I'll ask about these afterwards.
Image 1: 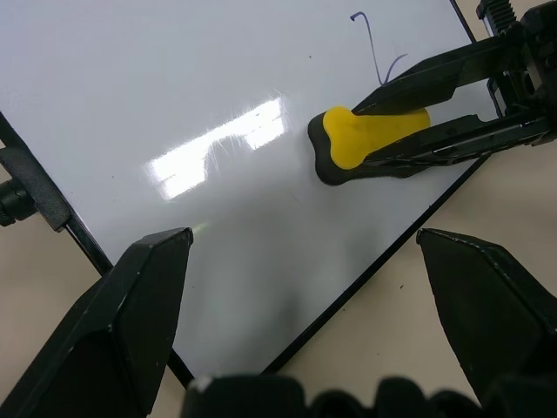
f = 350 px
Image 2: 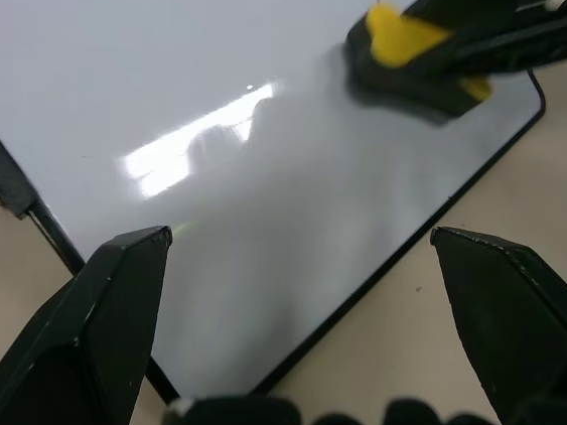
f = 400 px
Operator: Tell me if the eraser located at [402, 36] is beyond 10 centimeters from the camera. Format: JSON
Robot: {"answer": true}
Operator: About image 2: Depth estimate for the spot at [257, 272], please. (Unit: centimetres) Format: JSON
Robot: {"answer_cm": 15.0}
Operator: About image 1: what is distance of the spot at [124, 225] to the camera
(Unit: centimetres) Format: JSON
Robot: {"answer_cm": 12.5}
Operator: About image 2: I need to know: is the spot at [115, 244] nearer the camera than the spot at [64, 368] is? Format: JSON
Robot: {"answer": false}
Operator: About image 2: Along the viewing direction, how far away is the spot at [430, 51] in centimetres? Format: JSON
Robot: {"answer_cm": 15.4}
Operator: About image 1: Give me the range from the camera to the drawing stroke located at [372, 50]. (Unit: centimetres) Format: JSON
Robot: {"answer_cm": 19.9}
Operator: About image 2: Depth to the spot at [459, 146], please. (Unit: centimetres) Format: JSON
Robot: {"answer_cm": 21.6}
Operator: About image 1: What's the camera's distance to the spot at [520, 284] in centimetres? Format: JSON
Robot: {"answer_cm": 6.7}
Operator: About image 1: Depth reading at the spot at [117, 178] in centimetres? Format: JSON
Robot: {"answer_cm": 12.7}
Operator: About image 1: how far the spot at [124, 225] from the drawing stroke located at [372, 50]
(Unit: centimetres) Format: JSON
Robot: {"answer_cm": 16.6}
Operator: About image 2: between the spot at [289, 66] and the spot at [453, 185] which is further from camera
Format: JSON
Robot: {"answer": "spot at [453, 185]"}
